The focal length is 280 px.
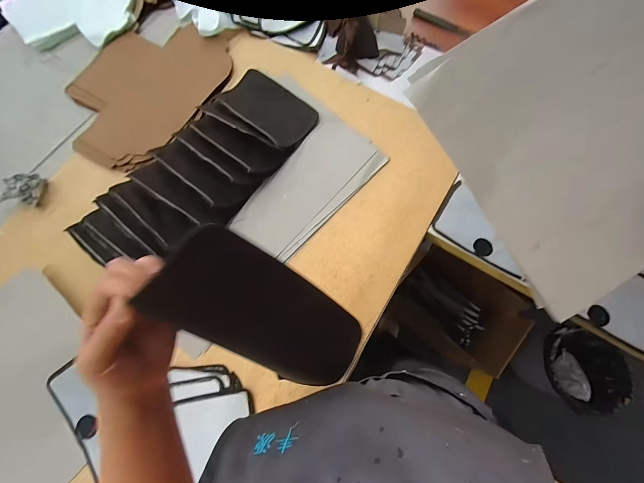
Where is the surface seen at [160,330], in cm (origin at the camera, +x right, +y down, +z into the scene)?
(-13.8, 7.6, 23.8)

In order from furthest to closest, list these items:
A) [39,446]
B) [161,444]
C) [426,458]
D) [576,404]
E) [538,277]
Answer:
1. [576,404]
2. [39,446]
3. [538,277]
4. [161,444]
5. [426,458]

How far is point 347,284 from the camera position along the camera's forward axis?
0.554 m

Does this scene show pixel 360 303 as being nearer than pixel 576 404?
Yes

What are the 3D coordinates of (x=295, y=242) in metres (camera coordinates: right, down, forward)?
(-0.056, 0.001, 0.575)

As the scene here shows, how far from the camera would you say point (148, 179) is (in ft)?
1.852

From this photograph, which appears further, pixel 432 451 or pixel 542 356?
pixel 542 356

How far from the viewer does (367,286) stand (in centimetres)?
55.0

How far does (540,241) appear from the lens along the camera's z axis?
0.363m

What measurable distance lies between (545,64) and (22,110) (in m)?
1.004

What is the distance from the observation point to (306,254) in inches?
22.51

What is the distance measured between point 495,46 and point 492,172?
6.81 inches

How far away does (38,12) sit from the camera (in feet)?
2.300

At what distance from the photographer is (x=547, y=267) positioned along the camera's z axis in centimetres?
36.2

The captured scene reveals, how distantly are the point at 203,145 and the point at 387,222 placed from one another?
0.425m

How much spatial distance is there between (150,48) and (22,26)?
0.315m

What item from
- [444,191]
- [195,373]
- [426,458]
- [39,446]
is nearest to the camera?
[426,458]

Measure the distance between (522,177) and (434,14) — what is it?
2.072 feet

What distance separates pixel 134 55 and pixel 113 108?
0.163m

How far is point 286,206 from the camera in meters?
0.595

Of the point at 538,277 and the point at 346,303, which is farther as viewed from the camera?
the point at 346,303

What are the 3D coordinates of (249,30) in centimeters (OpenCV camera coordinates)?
(-18.6, -54.0, 71.3)

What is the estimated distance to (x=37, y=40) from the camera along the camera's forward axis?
0.665m
